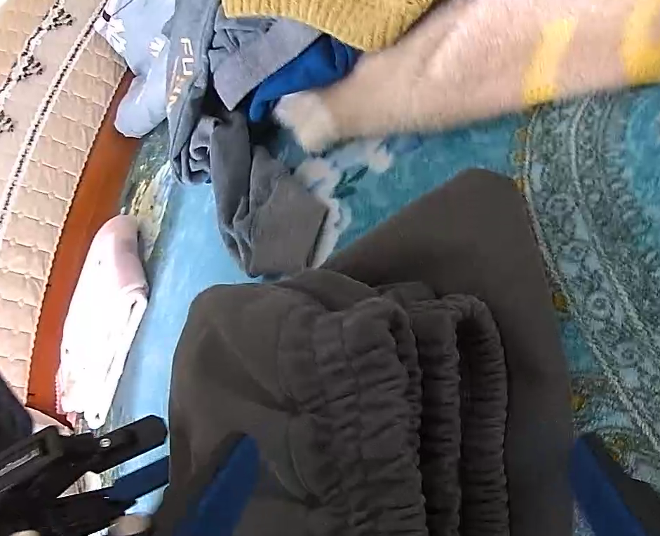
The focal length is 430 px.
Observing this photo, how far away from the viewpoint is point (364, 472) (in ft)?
0.364

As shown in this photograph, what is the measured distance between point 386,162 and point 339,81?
0.295ft

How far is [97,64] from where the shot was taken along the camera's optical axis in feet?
2.999

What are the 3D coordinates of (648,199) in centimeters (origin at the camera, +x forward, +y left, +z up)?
(12.7, -11.6, 2.9)

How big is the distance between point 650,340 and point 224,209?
0.303 meters

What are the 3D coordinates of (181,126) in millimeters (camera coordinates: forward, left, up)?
(379, 145, 135)

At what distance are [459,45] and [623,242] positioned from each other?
0.131m

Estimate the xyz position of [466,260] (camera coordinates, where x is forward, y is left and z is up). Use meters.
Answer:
(0.155, -0.051, 0.003)

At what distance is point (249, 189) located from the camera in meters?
0.343

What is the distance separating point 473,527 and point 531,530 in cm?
2.0

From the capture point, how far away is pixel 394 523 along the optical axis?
10.2 centimetres

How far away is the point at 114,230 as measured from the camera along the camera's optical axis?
66.0 centimetres

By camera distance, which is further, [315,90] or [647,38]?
[315,90]

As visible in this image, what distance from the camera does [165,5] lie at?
0.718 m

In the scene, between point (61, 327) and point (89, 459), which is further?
point (61, 327)

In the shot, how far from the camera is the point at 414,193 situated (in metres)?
0.226

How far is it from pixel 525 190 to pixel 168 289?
45.1cm

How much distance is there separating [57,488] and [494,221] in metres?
0.244

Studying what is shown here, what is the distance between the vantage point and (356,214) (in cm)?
26.1

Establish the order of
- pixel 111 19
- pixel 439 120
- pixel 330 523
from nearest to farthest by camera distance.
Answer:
pixel 330 523, pixel 439 120, pixel 111 19

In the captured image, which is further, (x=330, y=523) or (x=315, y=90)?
(x=315, y=90)

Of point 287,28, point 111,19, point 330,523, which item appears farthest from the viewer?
point 111,19

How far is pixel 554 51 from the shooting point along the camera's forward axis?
0.163 metres
